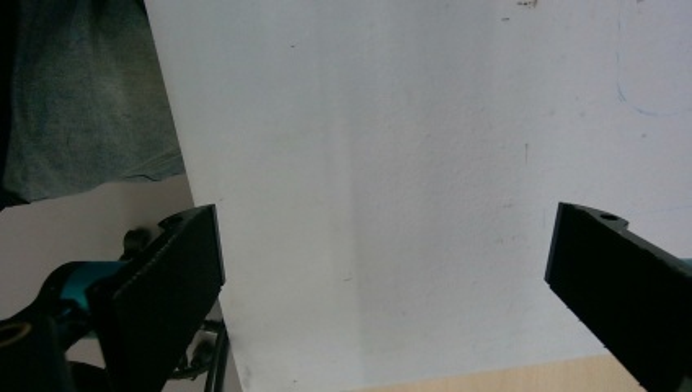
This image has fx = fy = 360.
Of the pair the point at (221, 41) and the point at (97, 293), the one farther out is the point at (221, 41).
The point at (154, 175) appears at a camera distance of 37.7cm.
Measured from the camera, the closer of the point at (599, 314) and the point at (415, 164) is the point at (599, 314).
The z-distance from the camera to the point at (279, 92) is 23.0cm.
